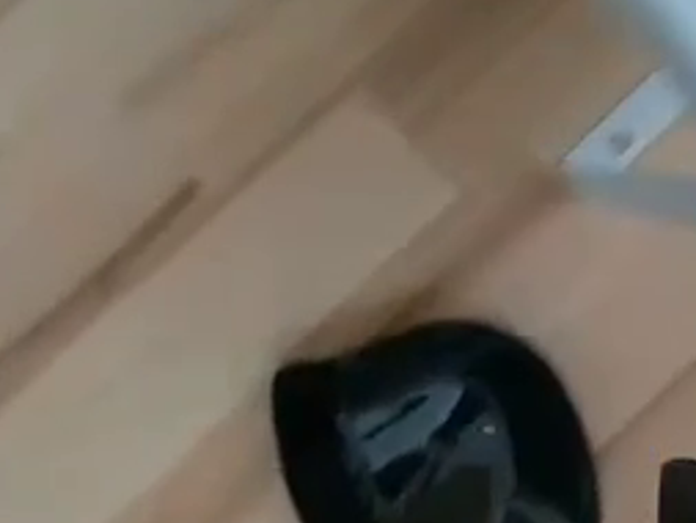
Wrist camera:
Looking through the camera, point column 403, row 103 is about 26.0 centimetres away.
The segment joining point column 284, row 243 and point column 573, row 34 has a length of 10.4 centimetres.
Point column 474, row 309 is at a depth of 26.9 centimetres.
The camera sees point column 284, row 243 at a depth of 26.3 centimetres.
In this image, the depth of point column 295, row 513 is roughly 25.2 centimetres.
